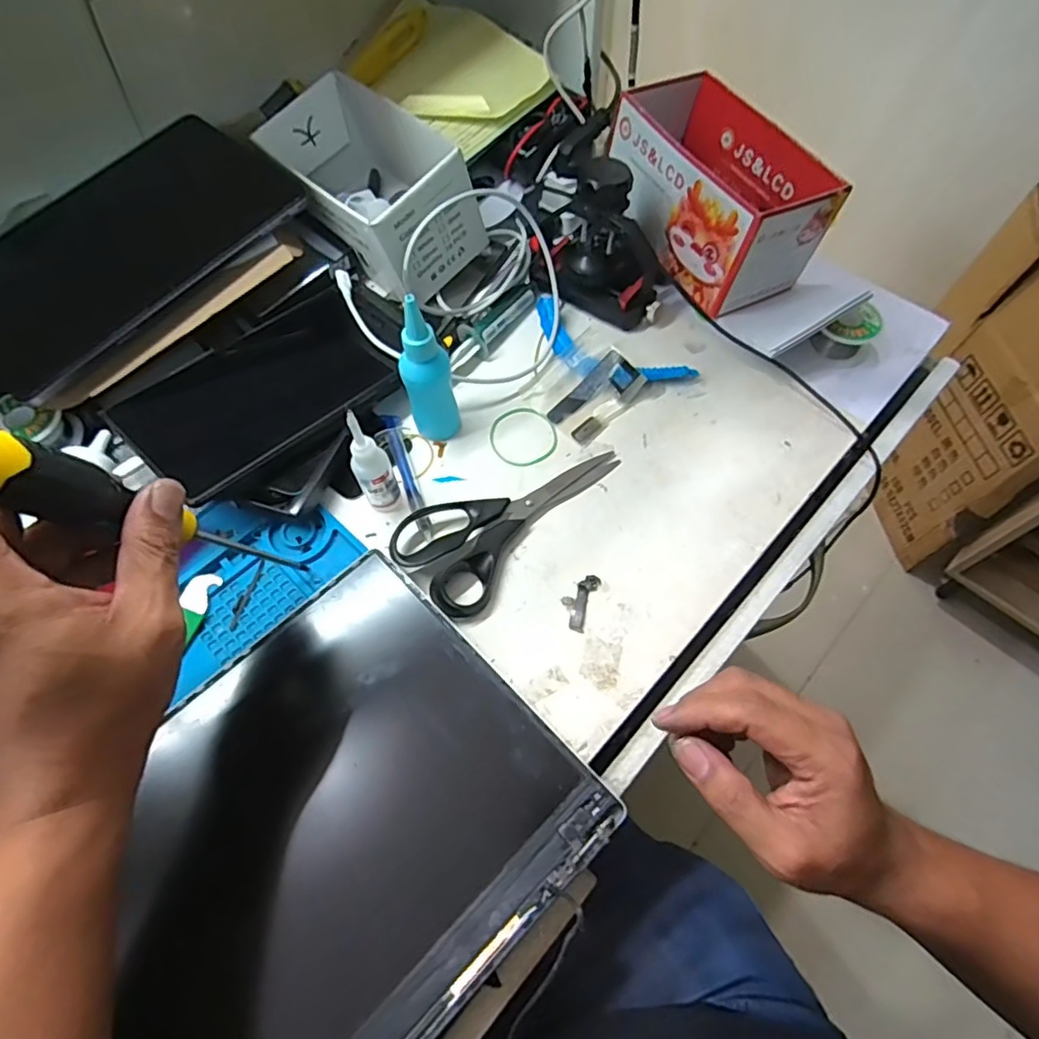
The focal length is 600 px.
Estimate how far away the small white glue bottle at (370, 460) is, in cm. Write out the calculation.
Opposite edges: (346, 412), (393, 508)
Physical span across the line of sight ≈ 7.1 cm
Span in pixels = √((393 − 346)² + (508 − 412)²) = 107 px
Depth = focal length × physical span / span in pixels = 600 × 7.1 / 107 = 39.8 cm
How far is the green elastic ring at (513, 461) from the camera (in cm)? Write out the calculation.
Opposite edges: (488, 437), (558, 437)
Physical span across the line of sight ≈ 5.4 cm
Span in pixels = 558 − 488 = 70 px
Depth = focal length × physical span / span in pixels = 600 × 5.4 / 70 = 46.3 cm
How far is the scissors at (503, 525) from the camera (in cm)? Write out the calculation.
Opposite edges: (447, 617), (613, 451)
Physical span across the line of sight ≈ 16.7 cm
Span in pixels = √((613 − 447)² + (617 − 451)²) = 235 px
Depth = focal length × physical span / span in pixels = 600 × 16.7 / 235 = 42.6 cm
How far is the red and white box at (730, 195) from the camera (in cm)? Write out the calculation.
Opposite edges: (617, 109), (808, 262)
Physical span across the line of sight ≈ 21.1 cm
Span in pixels = √((808 − 617)² + (262 − 109)²) = 245 px
Depth = focal length × physical span / span in pixels = 600 × 21.1 / 245 = 51.7 cm
